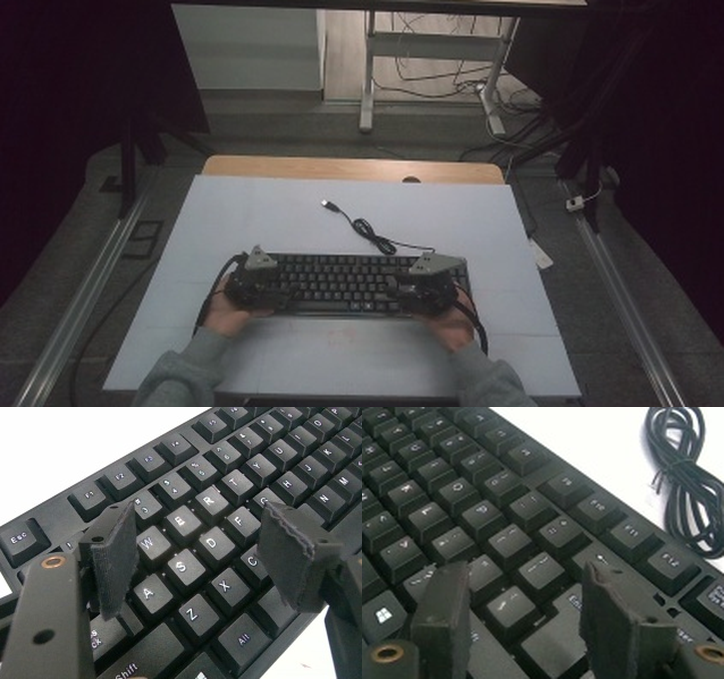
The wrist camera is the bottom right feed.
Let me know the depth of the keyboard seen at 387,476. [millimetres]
around 174 mm
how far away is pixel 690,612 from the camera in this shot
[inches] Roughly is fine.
around 6 in
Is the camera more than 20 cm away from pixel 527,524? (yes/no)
no
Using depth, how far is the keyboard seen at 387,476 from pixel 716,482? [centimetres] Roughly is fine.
around 15 cm
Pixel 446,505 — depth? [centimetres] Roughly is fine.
around 17 cm
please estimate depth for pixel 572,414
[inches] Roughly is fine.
around 10 in
